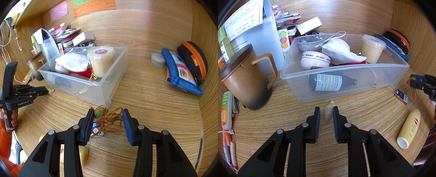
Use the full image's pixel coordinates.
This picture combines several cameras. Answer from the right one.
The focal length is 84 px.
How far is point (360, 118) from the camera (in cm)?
13.2
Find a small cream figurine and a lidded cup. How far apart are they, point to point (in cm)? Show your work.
Small cream figurine: at (329, 111), depth: about 13.7 cm
Lidded cup: at (372, 49), depth: about 16.3 cm
Offset across the image: about 16.9 cm
Depth offset = 16.3 - 13.7 = 2.6 cm
Distance = sqrt(offset across the image^2 + depth offset^2) = sqrt(16.9^2 + 2.6^2) = 17.1 cm
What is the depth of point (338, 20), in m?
0.25
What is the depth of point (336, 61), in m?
0.16
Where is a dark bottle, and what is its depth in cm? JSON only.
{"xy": [327, 83], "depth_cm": 11.9}
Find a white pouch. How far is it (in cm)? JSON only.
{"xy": [340, 51], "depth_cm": 13.7}
